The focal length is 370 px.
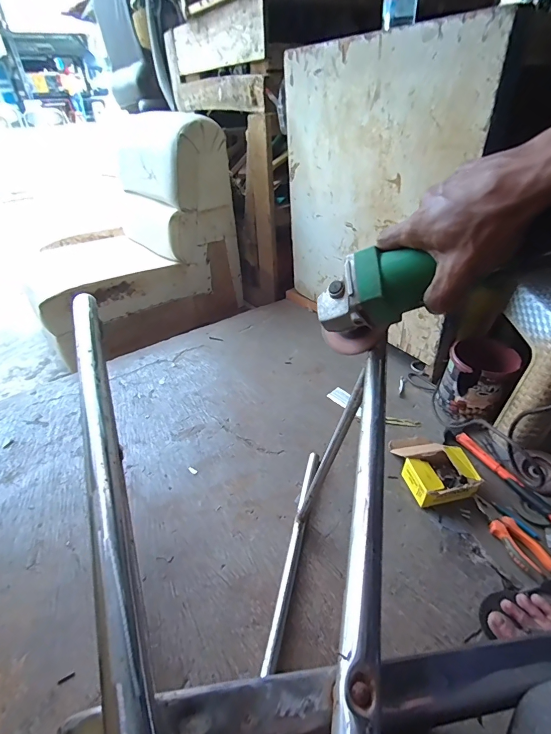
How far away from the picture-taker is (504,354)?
850mm

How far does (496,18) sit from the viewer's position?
567 millimetres

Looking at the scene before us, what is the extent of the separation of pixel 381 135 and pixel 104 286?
926 millimetres

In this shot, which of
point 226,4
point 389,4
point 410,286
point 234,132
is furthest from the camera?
point 234,132

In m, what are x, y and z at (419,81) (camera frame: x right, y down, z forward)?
(0.275, -0.545, 0.702)

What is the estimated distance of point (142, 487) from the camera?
76.5 centimetres

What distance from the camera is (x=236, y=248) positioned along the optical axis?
1470mm

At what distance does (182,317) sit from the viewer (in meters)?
1.43

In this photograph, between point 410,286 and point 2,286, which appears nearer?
point 410,286

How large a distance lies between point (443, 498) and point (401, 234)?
1.826ft

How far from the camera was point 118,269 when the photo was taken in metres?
1.41

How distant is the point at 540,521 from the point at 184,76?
6.251 feet

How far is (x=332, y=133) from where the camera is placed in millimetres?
926

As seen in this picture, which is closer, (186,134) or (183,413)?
(183,413)

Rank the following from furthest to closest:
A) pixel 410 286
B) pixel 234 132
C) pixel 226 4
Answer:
pixel 234 132 → pixel 226 4 → pixel 410 286

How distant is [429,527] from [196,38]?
170.6 cm

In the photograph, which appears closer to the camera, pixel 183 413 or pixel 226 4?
pixel 183 413

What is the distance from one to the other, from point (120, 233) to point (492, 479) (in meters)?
1.67

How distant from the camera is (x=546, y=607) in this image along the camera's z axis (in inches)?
21.66

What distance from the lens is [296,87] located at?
0.96m

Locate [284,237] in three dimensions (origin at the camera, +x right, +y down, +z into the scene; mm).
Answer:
(32, -476, 1348)

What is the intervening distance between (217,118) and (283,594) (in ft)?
5.97

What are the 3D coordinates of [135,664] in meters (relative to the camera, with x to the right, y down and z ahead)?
(-0.067, 0.143, 0.176)
